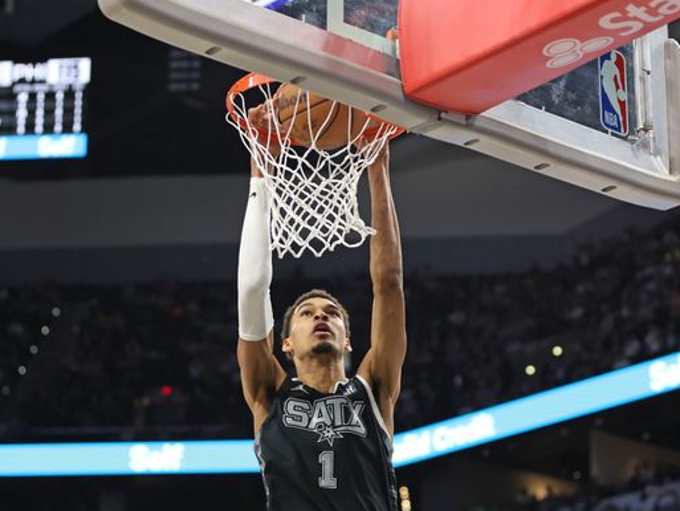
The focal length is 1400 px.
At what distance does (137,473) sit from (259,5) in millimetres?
14166

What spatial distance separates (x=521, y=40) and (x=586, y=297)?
1424 centimetres

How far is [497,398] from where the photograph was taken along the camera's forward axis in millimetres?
16892

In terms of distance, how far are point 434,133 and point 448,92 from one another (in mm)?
173

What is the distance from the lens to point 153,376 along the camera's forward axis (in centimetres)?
1887

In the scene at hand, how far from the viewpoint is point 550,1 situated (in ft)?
12.6

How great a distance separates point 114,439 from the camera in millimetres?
17545

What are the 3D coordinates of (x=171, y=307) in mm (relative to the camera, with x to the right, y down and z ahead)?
(-2398, 736, 19911)

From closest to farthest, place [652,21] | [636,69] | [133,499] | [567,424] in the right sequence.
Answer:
1. [652,21]
2. [636,69]
3. [567,424]
4. [133,499]

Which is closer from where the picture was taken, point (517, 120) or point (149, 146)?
point (517, 120)

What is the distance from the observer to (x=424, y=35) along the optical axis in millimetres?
4080

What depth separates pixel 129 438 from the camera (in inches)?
691

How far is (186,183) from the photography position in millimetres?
21213

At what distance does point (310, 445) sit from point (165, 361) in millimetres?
15273

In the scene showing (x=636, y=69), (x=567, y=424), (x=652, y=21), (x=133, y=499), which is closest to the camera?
(x=652, y=21)

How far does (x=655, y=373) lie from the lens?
1522 cm

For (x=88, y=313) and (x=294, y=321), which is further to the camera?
(x=88, y=313)

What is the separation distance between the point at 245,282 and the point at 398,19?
35.4 inches

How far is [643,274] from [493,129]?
44.2ft

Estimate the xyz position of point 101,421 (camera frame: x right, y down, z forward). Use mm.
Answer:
(-3109, 2158, 18154)

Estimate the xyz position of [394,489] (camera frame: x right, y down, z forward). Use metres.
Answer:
(0.16, 0.69, 4.15)

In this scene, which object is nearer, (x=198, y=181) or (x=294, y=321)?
(x=294, y=321)

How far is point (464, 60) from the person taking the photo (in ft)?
12.9
